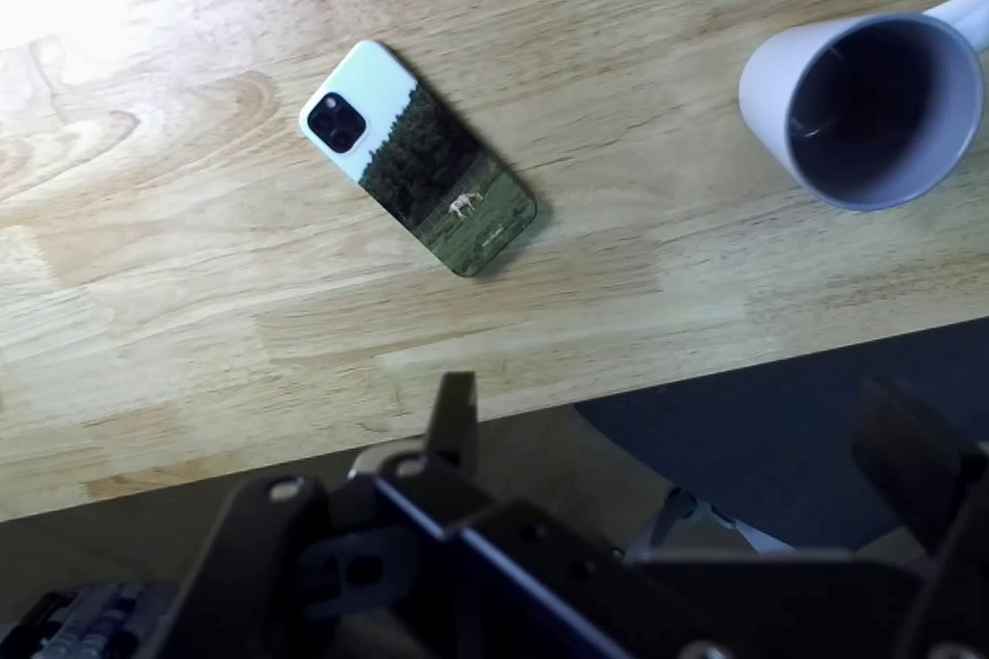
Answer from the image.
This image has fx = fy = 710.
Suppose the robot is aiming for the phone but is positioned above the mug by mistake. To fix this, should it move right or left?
left
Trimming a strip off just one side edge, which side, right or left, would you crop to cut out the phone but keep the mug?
left
